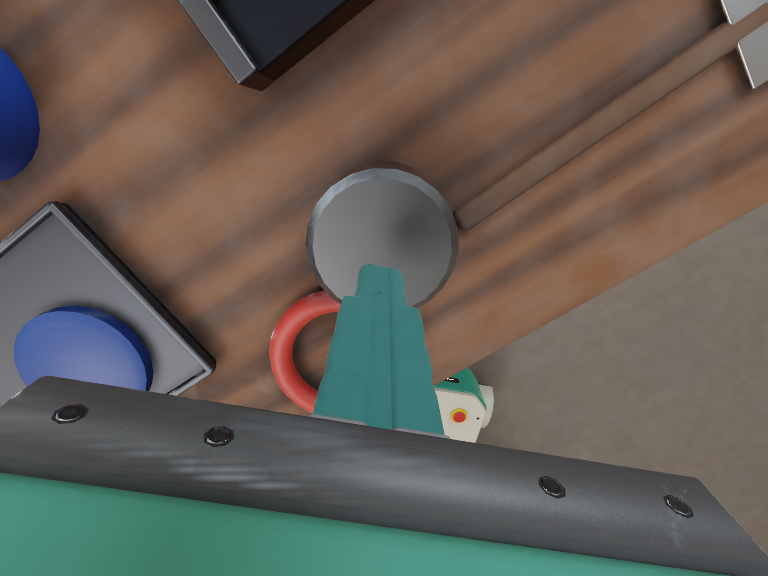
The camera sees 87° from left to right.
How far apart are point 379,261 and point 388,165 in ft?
0.190

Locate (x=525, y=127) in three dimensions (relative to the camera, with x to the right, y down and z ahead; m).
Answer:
(0.094, -0.107, 0.270)

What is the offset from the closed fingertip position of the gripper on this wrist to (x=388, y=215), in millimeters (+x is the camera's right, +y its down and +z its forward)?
(6, -40, 18)

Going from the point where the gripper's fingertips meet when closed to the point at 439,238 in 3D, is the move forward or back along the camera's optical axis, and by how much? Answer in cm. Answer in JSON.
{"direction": "forward", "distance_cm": 2.3}

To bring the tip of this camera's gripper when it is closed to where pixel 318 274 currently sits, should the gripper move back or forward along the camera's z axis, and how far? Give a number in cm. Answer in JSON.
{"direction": "forward", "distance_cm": 3.2}

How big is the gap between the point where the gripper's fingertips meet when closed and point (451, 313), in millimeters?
127

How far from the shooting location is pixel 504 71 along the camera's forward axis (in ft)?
0.847

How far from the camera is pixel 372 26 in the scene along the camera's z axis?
0.250 m

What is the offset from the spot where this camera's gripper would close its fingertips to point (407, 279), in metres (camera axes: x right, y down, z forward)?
(0.017, -0.005, 0.032)

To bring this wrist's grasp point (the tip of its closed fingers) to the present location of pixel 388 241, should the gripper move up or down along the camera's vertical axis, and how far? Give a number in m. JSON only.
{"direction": "up", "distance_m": 0.027}

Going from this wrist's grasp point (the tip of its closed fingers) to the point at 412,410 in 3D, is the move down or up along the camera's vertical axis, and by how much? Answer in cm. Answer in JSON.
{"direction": "down", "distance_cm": 3.0}

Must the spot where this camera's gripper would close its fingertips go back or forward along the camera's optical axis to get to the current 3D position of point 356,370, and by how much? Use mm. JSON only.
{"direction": "back", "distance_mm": 95}

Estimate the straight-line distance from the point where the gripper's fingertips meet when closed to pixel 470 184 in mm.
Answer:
122

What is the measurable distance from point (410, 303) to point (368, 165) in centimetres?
8.8

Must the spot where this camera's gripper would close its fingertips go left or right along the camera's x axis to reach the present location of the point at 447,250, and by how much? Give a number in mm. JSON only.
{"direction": "right", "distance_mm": 40}

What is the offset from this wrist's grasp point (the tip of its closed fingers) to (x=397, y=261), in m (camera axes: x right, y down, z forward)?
(0.011, -0.015, 0.028)

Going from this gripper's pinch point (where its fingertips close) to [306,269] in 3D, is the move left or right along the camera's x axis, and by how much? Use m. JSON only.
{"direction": "left", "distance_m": 0.055}

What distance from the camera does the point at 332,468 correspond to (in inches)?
2.62

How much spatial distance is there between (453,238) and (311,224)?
3.21 inches

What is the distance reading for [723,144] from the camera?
274 mm
